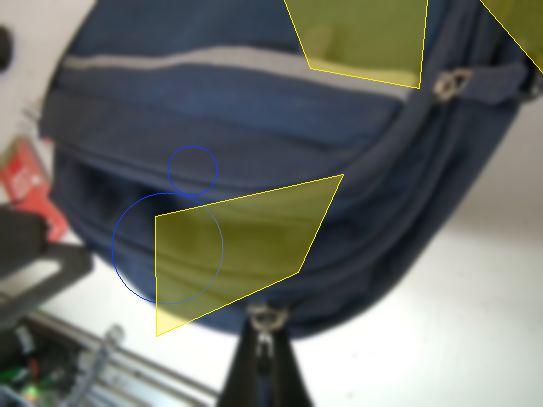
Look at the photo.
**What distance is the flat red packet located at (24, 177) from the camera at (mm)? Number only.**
335

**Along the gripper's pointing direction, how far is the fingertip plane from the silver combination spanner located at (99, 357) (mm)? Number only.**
115

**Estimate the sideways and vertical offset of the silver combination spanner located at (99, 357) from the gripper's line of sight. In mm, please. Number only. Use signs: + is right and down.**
(-208, +212)

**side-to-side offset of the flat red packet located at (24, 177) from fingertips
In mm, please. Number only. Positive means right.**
-347

